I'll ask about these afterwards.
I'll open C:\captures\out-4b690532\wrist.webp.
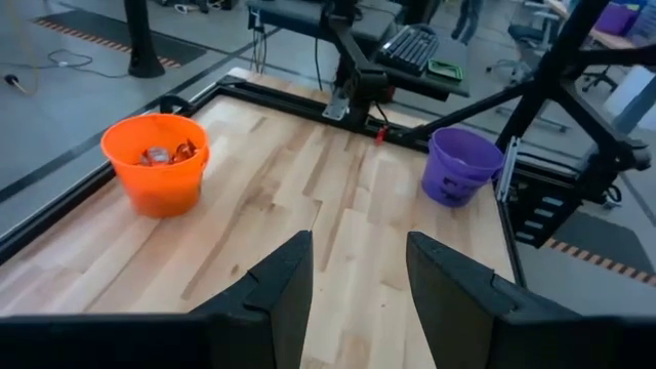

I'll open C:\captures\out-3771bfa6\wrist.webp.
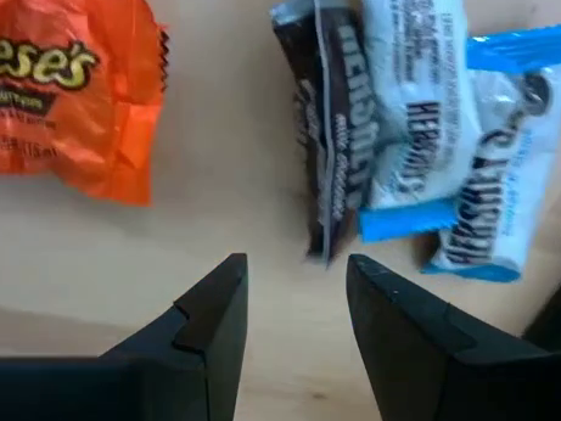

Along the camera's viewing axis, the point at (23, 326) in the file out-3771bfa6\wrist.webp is 13.9 cm out.
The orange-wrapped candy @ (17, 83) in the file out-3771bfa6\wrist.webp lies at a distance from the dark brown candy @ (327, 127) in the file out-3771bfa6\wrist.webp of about 7.7 cm.
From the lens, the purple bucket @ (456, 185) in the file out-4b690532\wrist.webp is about 64.9 cm away.
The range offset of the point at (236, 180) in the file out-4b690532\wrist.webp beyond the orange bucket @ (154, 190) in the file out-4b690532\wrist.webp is 14.8 cm.
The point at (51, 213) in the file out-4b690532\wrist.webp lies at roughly 48.5 cm from the camera.
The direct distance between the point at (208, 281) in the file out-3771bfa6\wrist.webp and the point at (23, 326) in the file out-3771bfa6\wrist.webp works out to 9.7 cm.
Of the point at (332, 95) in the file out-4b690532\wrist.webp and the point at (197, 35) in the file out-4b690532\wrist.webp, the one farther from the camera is the point at (197, 35) in the file out-4b690532\wrist.webp.
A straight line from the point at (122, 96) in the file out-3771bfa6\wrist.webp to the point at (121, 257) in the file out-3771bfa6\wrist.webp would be 5.9 cm long.
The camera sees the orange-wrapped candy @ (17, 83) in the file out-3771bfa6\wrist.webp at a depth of 9.2 cm.
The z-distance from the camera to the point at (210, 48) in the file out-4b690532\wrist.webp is 318.8 cm.
